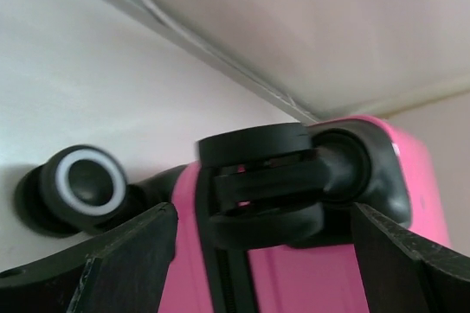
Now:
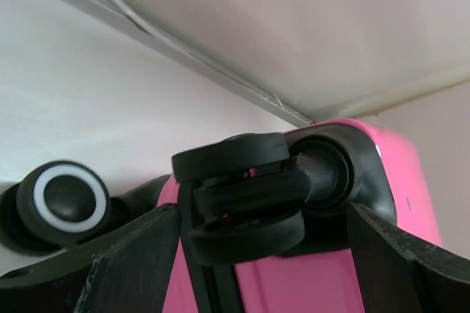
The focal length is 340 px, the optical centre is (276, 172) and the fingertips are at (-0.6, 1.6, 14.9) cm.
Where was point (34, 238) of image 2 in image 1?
[55, 219]
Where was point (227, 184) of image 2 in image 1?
[249, 171]
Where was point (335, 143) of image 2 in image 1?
[355, 138]
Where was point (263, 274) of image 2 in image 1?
[276, 262]
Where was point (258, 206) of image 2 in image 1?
[278, 194]
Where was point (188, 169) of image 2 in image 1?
[212, 154]
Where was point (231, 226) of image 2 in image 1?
[252, 212]
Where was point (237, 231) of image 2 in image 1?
[259, 216]
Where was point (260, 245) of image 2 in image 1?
[279, 232]
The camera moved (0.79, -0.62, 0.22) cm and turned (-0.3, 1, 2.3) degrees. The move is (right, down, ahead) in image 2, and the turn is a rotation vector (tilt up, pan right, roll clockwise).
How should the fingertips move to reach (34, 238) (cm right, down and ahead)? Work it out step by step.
In image 1: (55, 219)
Lens distortion: small
With the camera's turn undone = (55, 219) rotated by (0.3, -1, -2.3) degrees = (49, 227)
Disparity in x = 49 - 34 = 15 px
Pixels from centre = 49 - 276 = -227 px
Depth = (focal length * move right - pixels from centre * move ahead) / disparity = (340 * 0.79 - (-227) * 0.22) / 15 = (268.6 - (-49.94)) / 15 = 318.54 / 15 = 21.2 cm
Right of the camera ~ -15.3 cm
Down from the camera ~ 4.2 cm
From the fingertips = (right, down, depth) - fingertips = (-15.3, 4.2, 21.2) - (-0.6, 1.6, 14.9) = (-14.7, 2.6, 6.3) cm
Between the fingers? no
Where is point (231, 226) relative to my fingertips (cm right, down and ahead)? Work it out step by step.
In image 1: (252, 212)
Lens distortion: small
With the camera's turn undone = (252, 212) rotated by (0.3, -1, -2.3) degrees = (248, 211)
Disparity in x = 248 - 231 = 17 px
Pixels from centre = 248 - 276 = -28 px
Depth = (focal length * move right - pixels from centre * move ahead) / disparity = (340 * 0.79 - (-28) * 0.22) / 17 = (268.6 - (-6.16)) / 17 = 274.76 / 17 = 16.2 cm
Right of the camera = (x - centre x) * depth / focal length = (231 - 276) * 16.2 / 340 = -2.1 cm
Down from the camera = (y - centre y) * depth / focal length = (226 - 172) * 16.2 / 340 = 2.6 cm
From the fingertips = (right, down, depth) - fingertips = (-2.1, 2.6, 16.2) - (-0.6, 1.6, 14.9) = (-1.5, 1.0, 1.3) cm
Between the fingers? maybe
